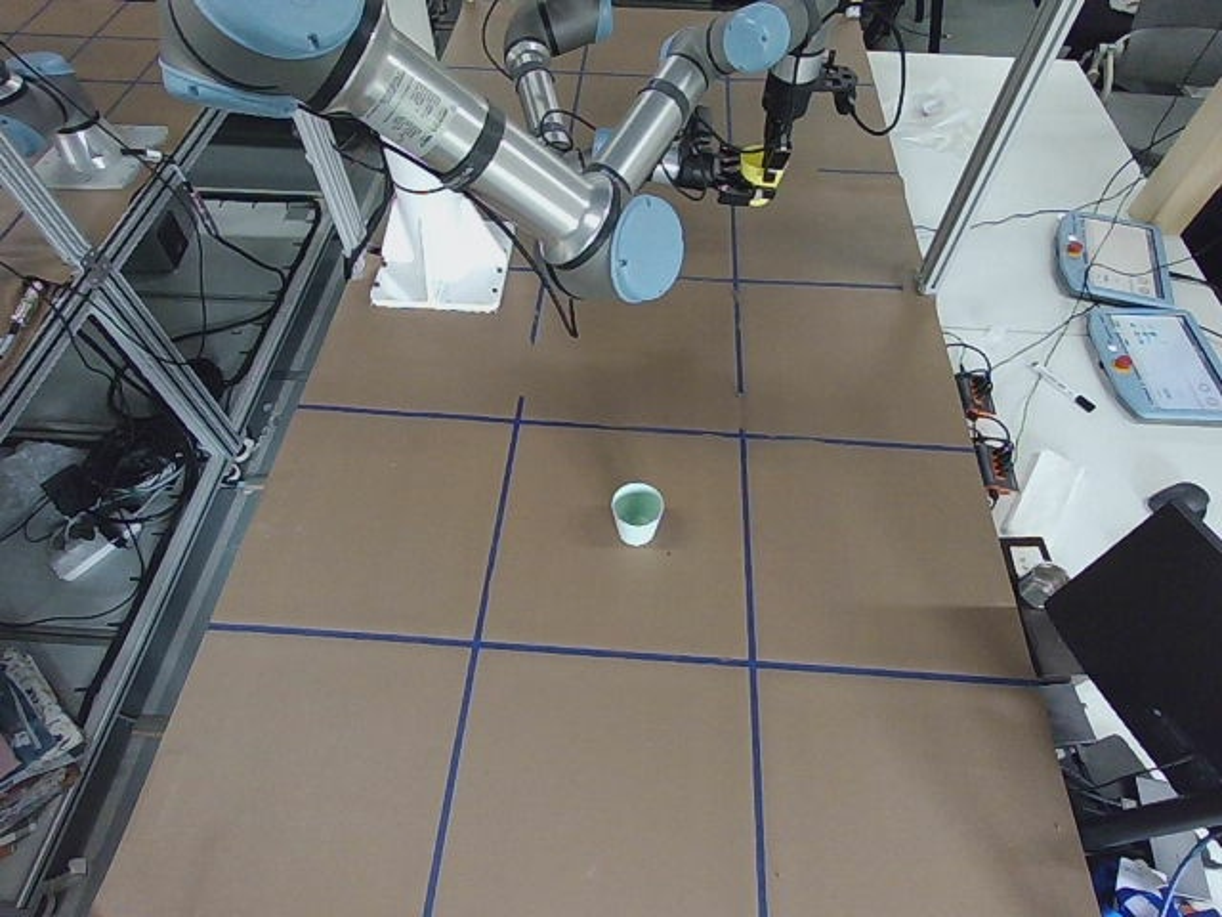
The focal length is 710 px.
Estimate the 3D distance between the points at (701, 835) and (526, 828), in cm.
22.1
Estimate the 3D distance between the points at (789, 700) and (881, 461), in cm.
45.4
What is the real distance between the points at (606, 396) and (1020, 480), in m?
0.772
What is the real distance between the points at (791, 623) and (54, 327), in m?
1.547
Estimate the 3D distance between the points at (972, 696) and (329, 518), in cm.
99.9
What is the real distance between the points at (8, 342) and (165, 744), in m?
0.943
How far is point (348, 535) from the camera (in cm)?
112.3
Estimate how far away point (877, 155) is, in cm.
171.2
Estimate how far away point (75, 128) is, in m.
1.638
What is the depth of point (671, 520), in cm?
113.8
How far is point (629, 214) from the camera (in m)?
0.765
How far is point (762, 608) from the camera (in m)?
1.054
